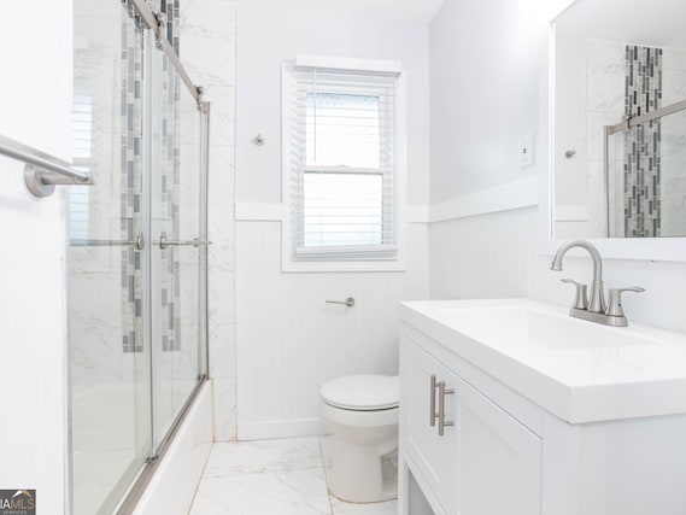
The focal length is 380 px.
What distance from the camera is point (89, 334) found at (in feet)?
3.09

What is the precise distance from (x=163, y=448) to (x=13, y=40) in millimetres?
1283

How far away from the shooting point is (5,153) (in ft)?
1.47

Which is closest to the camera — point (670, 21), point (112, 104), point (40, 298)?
point (40, 298)

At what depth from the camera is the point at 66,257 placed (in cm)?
73

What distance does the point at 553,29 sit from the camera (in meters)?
1.20

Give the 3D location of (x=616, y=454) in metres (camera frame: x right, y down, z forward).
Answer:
(0.38, 0.27, 0.54)

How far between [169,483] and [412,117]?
2.09 meters

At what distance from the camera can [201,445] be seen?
180cm

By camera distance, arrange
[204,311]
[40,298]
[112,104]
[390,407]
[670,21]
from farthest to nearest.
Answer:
[204,311] → [390,407] → [112,104] → [670,21] → [40,298]

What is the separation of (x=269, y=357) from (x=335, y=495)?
778 mm

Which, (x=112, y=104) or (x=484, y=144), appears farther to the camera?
(x=484, y=144)

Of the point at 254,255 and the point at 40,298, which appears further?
the point at 254,255

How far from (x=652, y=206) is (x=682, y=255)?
138mm

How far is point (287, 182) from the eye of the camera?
2.12 meters

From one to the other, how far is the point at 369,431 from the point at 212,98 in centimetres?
182

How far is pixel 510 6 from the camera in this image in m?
1.46

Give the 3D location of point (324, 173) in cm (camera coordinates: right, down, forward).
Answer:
(-10, -47, 215)

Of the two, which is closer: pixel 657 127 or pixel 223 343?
pixel 657 127

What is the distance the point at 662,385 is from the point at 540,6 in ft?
4.11

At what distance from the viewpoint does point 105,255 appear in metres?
1.06

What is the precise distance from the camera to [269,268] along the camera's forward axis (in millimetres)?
2129

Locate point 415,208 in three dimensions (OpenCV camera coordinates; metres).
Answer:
(0.42, -0.29, 2.25)
